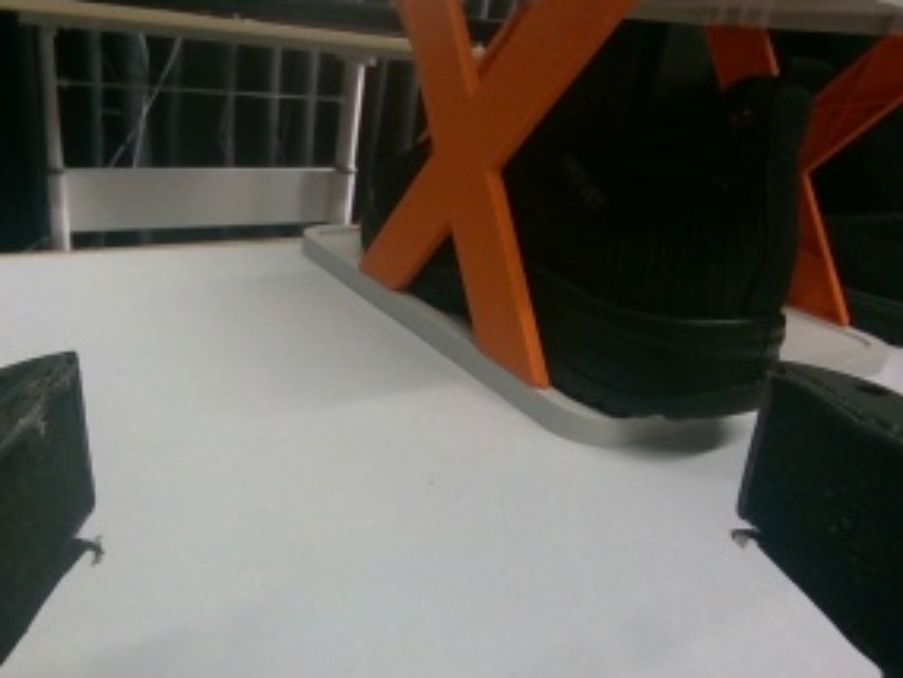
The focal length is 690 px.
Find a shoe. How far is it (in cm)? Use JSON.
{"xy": [657, 226], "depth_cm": 26.1}
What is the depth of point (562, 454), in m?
0.255
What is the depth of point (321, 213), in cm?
197.0
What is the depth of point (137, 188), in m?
1.687
